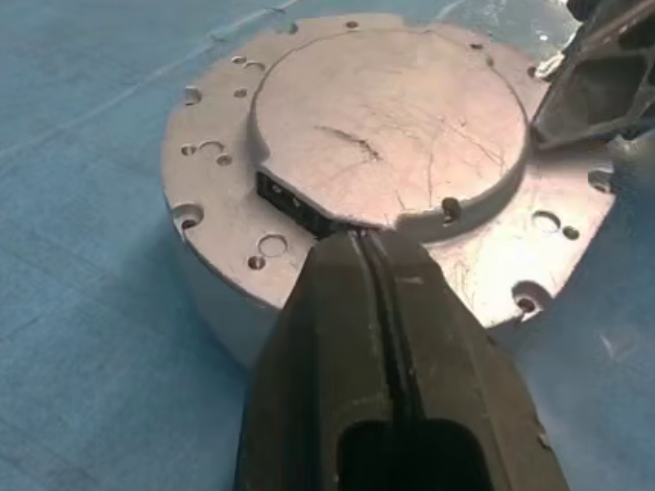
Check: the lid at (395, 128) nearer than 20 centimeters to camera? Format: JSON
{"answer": true}
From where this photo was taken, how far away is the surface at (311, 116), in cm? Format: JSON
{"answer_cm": 12.2}
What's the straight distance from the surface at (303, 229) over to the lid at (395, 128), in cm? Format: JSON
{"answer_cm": 2.9}
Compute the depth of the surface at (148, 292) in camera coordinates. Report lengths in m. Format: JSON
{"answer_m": 0.139}
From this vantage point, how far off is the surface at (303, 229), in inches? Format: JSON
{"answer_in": 4.4}
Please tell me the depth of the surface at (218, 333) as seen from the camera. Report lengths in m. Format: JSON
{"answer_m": 0.126}
